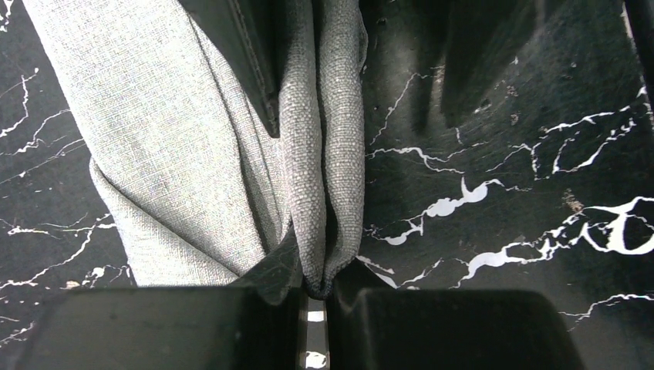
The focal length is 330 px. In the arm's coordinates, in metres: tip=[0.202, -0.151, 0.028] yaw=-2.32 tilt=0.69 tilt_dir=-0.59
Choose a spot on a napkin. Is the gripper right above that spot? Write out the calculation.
Napkin: at (193, 116)
Going straight down, the gripper lands at: (320, 217)
Gap right in the picture: about -0.060 m
Gap up in the picture: about 0.048 m
Picture right, in the arm's axes = (cos(yaw), sin(yaw)) = (cos(-2.32), sin(-2.32)) = (-0.681, -0.732)
Picture up, in the arm's axes = (-sin(yaw), cos(yaw)) = (0.732, -0.681)
Move = gap right * picture right + gap up * picture up = -0.060 * (-0.681, -0.732) + 0.048 * (0.732, -0.681) = (0.076, 0.011) m
Goal = tip + move = (0.202, -0.151) + (0.076, 0.011) = (0.278, -0.140) m
Distance to move = sqrt(0.076^2 + 0.011^2) = 0.077 m
Lined up (within 0.02 m)? 0.077 >= 0.02, so no
